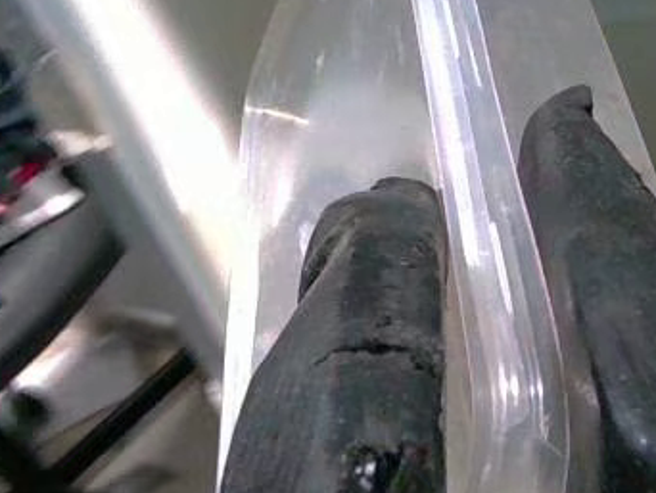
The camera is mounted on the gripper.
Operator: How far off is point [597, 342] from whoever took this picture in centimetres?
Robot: 6.0 centimeters, roughly.
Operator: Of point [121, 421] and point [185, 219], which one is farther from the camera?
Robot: Farther: point [121, 421]
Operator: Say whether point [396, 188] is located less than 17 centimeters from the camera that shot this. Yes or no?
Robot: yes
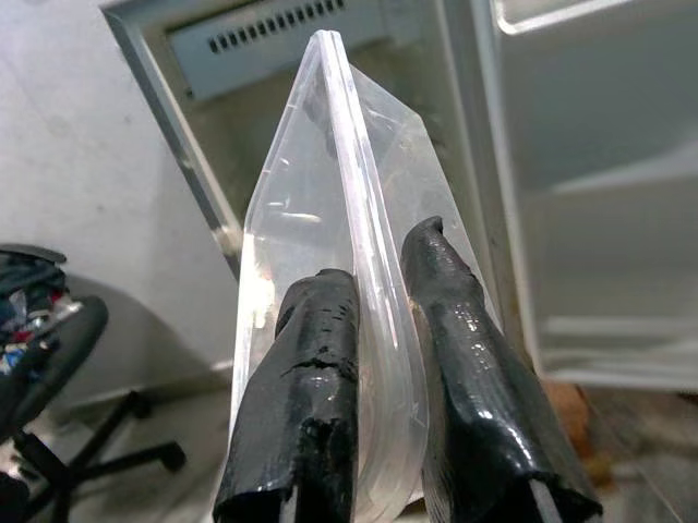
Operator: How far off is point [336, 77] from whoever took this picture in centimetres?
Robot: 12.0 centimeters, roughly.
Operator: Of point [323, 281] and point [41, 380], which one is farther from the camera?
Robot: Farther: point [41, 380]
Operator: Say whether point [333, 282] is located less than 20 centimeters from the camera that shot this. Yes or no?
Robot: yes
